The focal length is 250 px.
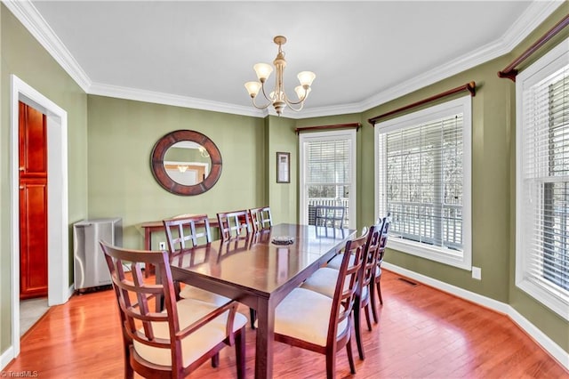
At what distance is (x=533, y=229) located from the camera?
85.3 inches

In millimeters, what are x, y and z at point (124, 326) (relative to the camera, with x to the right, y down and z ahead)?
(-792, 674, 1253)

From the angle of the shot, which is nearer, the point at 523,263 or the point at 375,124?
the point at 523,263

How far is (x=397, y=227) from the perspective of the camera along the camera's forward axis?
3.72 m

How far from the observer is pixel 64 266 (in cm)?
270

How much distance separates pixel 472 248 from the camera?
273 centimetres

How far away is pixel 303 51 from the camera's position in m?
2.57

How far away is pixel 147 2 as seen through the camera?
75.4 inches

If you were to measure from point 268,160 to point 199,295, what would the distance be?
2932mm

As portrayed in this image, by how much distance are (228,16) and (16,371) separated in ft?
9.79

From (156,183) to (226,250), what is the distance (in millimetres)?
2369

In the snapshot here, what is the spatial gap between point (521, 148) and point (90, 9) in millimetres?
3791

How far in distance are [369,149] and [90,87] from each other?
4067 mm

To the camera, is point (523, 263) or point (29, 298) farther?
point (29, 298)

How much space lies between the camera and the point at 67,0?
1900 millimetres

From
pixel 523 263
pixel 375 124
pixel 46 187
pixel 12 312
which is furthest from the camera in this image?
pixel 375 124

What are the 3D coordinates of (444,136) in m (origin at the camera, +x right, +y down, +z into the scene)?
(1.93, -0.64, 3.06)

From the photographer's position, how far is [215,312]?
1283mm

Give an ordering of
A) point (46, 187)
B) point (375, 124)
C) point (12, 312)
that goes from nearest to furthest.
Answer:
1. point (12, 312)
2. point (46, 187)
3. point (375, 124)

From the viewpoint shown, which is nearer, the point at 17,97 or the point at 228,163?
the point at 17,97

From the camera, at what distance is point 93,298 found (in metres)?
2.83

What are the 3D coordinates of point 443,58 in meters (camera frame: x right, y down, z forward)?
(1.72, -1.42, 2.74)

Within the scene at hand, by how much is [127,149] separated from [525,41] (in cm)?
461
